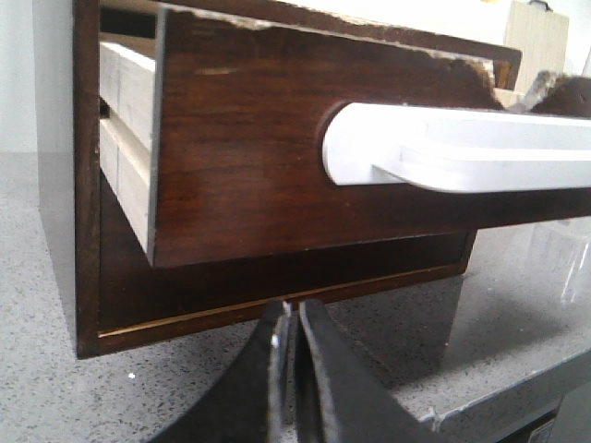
By my estimate, the spot at pixel [316, 125] is fifteen centimetres from the camera.
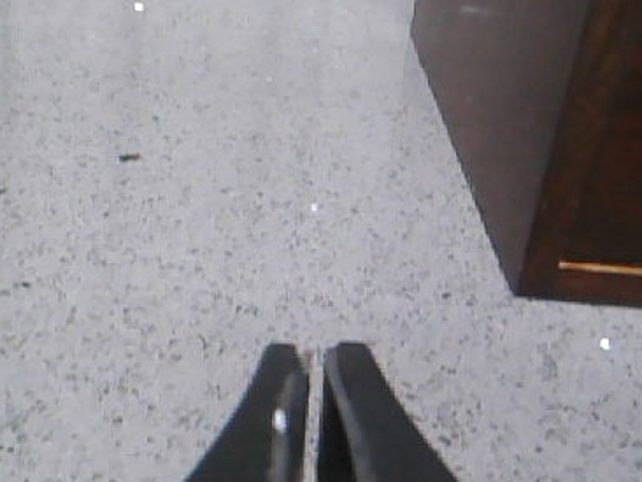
By my estimate, the spot at pixel [209, 284] is twenty-six centimetres from the camera.
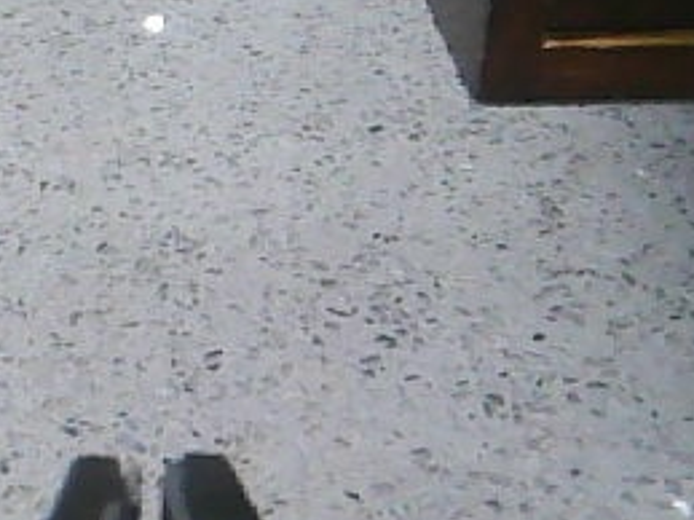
By my estimate, the spot at pixel [62, 336] is twenty-one centimetres from the camera.
